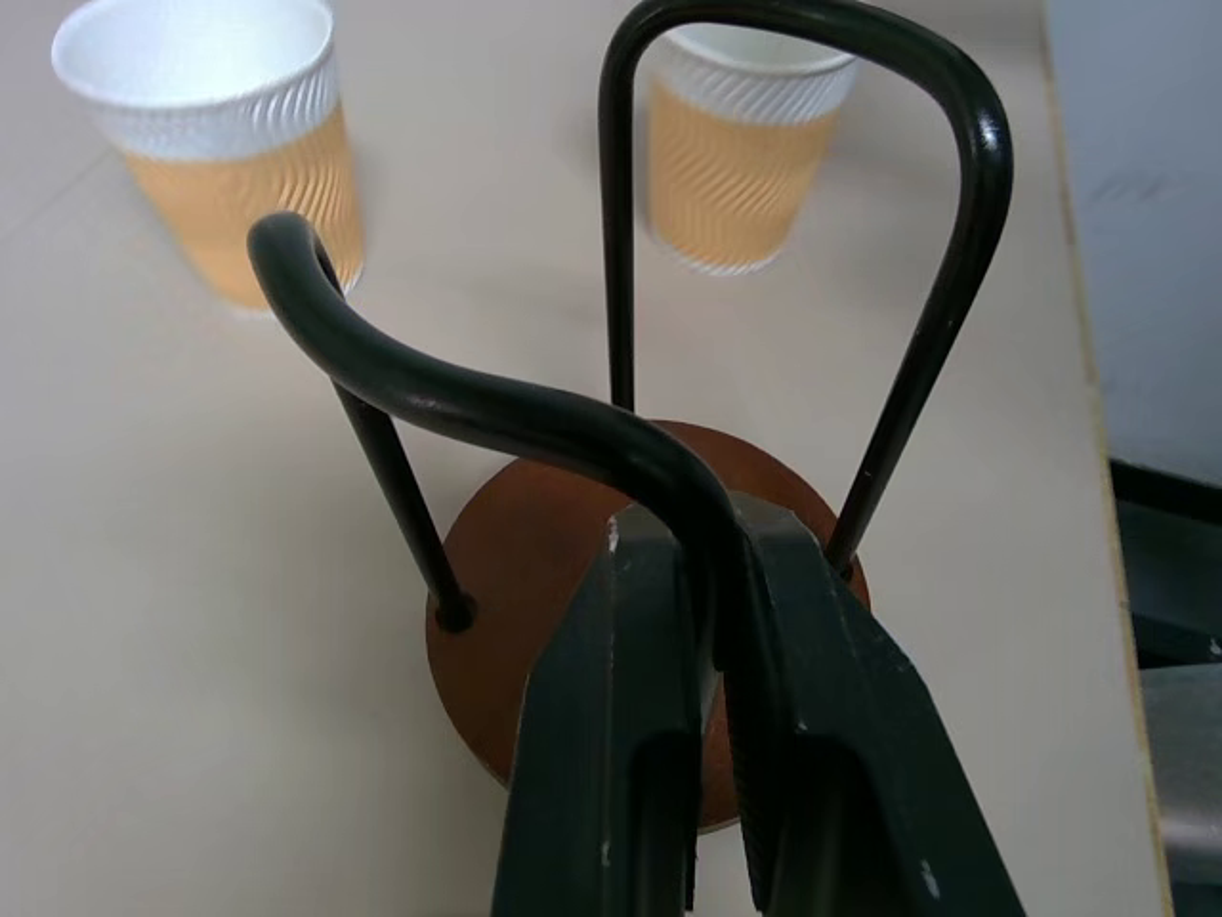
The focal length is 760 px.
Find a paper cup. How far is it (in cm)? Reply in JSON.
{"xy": [745, 100], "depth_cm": 23.0}
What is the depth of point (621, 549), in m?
0.077
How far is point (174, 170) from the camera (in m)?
0.212
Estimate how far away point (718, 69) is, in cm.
22.3
